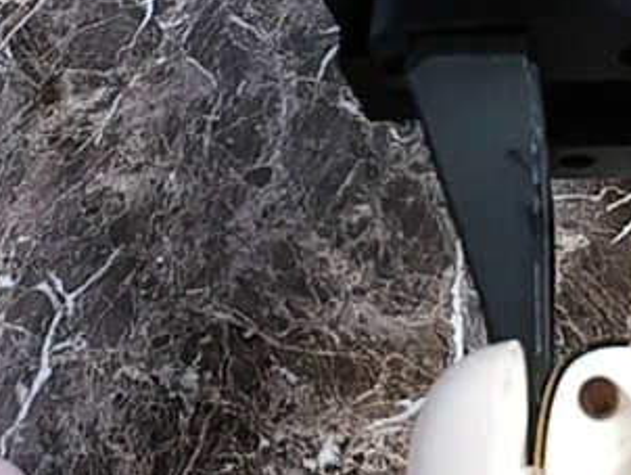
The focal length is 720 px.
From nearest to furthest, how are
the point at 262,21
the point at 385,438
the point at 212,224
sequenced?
the point at 385,438
the point at 212,224
the point at 262,21

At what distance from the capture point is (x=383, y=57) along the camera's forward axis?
116 mm

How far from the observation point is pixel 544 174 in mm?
102

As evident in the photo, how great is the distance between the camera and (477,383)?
0.095 metres

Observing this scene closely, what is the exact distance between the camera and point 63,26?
54.7cm

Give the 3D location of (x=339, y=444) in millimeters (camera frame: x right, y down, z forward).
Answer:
(9, 98, 334)

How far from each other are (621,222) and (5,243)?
0.372 m

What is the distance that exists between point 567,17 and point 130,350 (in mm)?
321

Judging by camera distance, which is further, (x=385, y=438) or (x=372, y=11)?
(x=385, y=438)

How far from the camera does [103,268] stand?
40.7cm

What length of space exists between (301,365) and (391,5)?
0.271 m

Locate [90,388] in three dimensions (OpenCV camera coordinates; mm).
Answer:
(-120, 80, 364)

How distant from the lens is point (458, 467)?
8.8cm

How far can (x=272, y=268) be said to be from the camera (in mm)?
395

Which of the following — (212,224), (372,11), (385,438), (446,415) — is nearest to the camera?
(446,415)

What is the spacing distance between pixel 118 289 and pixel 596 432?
33.7 cm

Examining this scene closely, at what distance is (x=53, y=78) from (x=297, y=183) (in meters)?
0.222

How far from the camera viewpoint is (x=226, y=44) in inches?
20.02

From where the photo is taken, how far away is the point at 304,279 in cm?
39.0

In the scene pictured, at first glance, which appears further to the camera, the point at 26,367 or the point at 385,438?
the point at 26,367

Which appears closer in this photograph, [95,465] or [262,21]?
[95,465]

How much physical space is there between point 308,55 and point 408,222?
6.31 inches

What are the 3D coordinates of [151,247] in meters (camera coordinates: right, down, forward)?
(-0.096, 0.007, 0.412)
